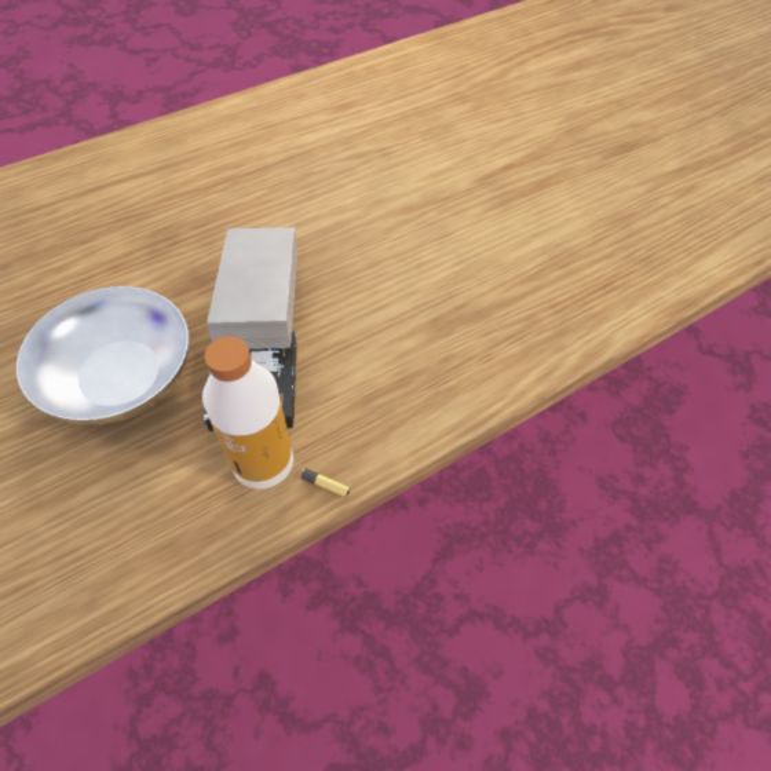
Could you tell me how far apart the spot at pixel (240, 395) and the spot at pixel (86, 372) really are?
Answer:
approx. 0.26 metres
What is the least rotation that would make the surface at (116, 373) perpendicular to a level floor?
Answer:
approx. 90 deg
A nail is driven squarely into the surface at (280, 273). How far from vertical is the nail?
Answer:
approx. 10 deg
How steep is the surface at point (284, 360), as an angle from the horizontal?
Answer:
approx. 0 deg
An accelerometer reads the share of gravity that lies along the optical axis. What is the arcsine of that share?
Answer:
approx. 57 deg
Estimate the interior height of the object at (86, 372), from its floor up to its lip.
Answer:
approx. 0.04 metres
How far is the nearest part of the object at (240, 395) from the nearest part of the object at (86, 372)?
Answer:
approx. 0.07 metres
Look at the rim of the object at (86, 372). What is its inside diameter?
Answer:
approx. 0.15 metres
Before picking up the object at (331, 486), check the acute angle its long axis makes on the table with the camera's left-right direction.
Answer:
approx. 24 deg
